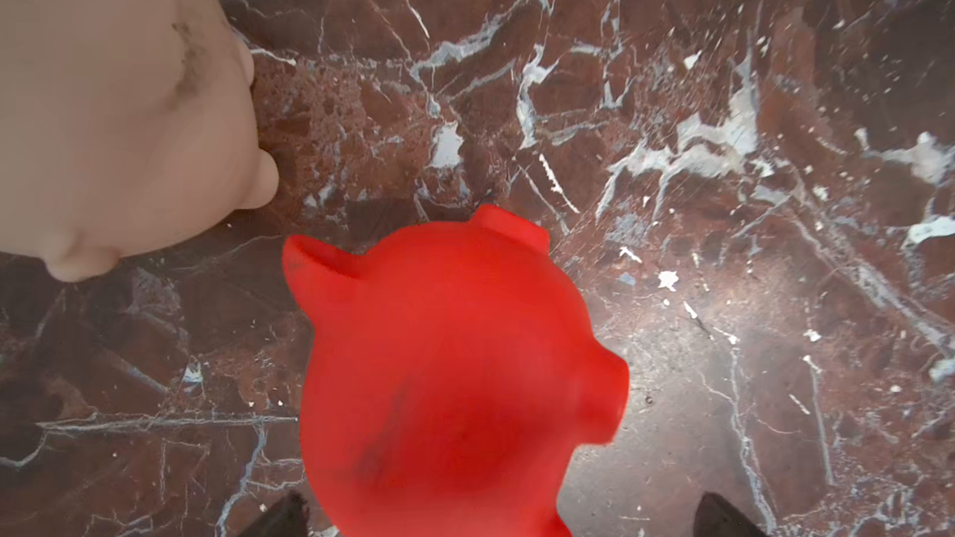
If a line-scan sensor read this frame column by column starting from the left edge, which would it capture first, the tan piggy bank at (102, 155) or the red piggy bank at (462, 377)?
Answer:
the tan piggy bank
To approach the tan piggy bank at (102, 155) from the side away from the red piggy bank at (462, 377), do I come in from the left or right, in the camera view?
Answer:
left
If a loop walks image rows from top to bottom, which of the tan piggy bank at (102, 155) or the red piggy bank at (462, 377) does it hit last?
Answer:
the red piggy bank
Cropping slivers off the image's lower edge, which object is lost sooner, the tan piggy bank at (102, 155) or the red piggy bank at (462, 377)?
Answer:
the red piggy bank
